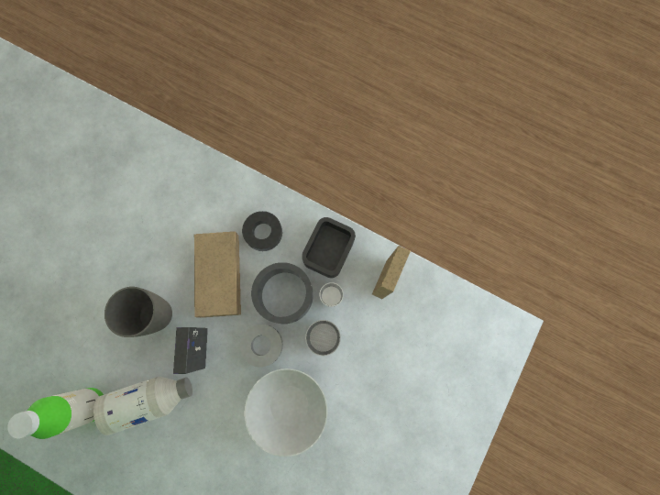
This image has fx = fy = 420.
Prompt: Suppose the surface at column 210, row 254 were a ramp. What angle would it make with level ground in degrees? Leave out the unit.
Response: 0

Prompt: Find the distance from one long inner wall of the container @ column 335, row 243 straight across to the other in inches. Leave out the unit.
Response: 2

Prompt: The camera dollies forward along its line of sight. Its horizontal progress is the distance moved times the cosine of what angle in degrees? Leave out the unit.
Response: 78

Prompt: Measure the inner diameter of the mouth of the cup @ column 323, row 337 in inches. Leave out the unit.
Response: 2

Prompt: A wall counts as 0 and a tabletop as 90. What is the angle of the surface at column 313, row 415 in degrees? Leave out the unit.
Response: 38

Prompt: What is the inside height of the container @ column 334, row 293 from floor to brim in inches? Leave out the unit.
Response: 1

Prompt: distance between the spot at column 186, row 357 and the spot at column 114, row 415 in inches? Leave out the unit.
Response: 6

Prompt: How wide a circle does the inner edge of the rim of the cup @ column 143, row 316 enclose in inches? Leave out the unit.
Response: 3

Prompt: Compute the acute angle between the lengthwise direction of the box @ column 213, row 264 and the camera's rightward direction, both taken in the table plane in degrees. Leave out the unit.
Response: 86

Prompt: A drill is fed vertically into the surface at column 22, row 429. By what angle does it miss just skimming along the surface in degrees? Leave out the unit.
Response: 90

